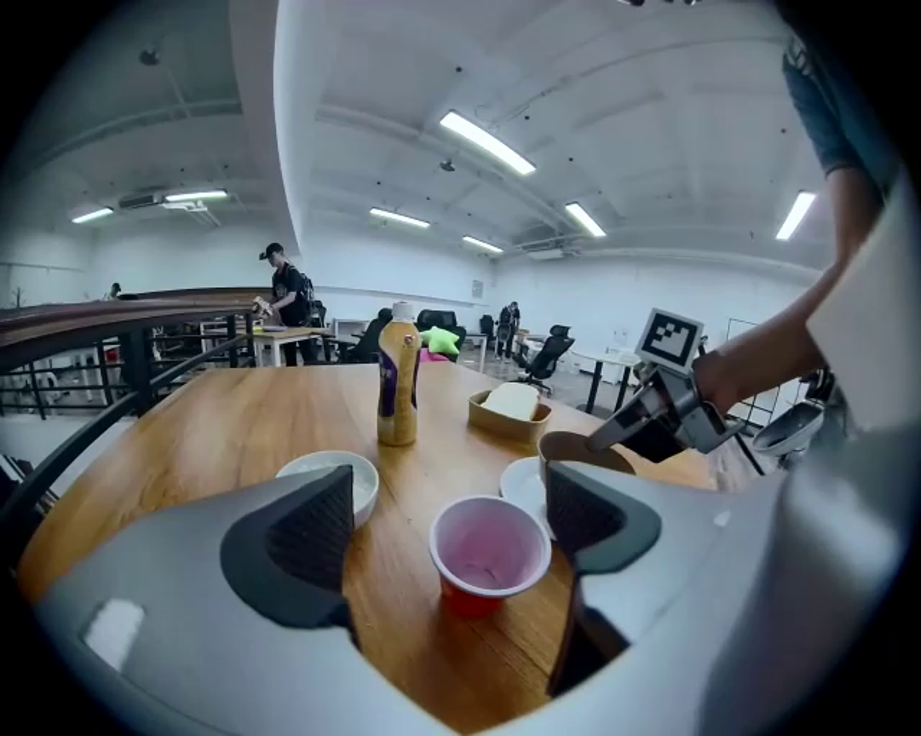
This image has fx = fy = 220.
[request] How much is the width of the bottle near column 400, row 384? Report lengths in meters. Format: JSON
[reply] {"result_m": 0.050}
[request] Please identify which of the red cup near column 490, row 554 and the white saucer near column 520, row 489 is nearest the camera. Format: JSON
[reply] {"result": "red cup"}
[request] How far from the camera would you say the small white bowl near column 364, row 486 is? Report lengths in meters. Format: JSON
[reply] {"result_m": 0.189}
